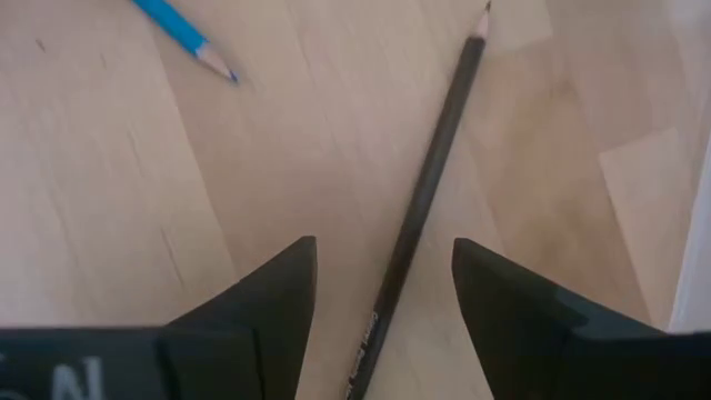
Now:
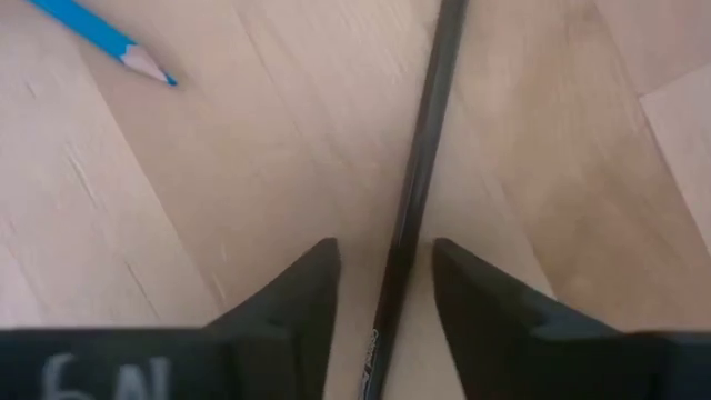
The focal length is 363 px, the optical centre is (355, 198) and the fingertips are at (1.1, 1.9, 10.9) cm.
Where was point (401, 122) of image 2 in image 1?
[418, 143]
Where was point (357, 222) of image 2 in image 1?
[371, 219]
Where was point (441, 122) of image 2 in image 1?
[449, 147]
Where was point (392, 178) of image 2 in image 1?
[405, 187]
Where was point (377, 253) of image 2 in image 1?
[383, 247]
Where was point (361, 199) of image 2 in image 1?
[377, 200]
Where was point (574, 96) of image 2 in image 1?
[551, 144]
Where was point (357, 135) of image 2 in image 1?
[381, 147]
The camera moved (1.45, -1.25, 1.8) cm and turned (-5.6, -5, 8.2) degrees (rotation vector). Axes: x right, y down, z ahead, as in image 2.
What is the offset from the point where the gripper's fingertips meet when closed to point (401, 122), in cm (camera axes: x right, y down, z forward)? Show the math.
Match in image 1: (418, 143)
Lens distortion: small
With the camera's turn undone = (418, 143) rotated by (5.6, 5, -8.2) degrees = (441, 94)
Disparity in x = 441 - 401 = 40 px
Pixels from centre = 441 - 355 = 86 px
Depth = (focal length * move right - pixels from centre * move ahead) / disparity = (363 * 1.45 - 86 * 1.8) / 40 = (526.35 - 154.8) / 40 = 371.55 / 40 = 9.3 cm
Right of the camera = (x - centre x) * depth / focal length = (401 - 355) * 9.3 / 363 = 1.2 cm
Down from the camera = (y - centre y) * depth / focal length = (122 - 198) * 9.3 / 363 = -1.9 cm
Offset = (right, down, depth) - fingertips = (1.2, -1.9, 9.3) - (1.1, 1.9, 10.9) = (0.1, -3.8, -1.6) cm
Would the fingertips close on that exact spot? no
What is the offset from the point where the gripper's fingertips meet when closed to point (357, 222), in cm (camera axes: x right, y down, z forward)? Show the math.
Match in image 1: (371, 219)
Lens distortion: small
With the camera's turn undone = (371, 219) rotated by (5.6, 5, -8.2) degrees = (403, 179)
Disparity in x = 403 - 357 = 46 px
Pixels from centre = 403 - 355 = 48 px
Depth = (focal length * move right - pixels from centre * move ahead) / disparity = (363 * 1.45 - 48 * 1.8) / 46 = (526.35 - 86.4) / 46 = 439.95 / 46 = 9.6 cm
Right of the camera = (x - centre x) * depth / focal length = (357 - 355) * 9.6 / 363 = 0.1 cm
Down from the camera = (y - centre y) * depth / focal length = (222 - 198) * 9.6 / 363 = 0.6 cm
Offset = (right, down, depth) - fingertips = (0.1, 0.6, 9.6) - (1.1, 1.9, 10.9) = (-1.0, -1.3, -1.3) cm
Would the fingertips close on that exact spot? maybe
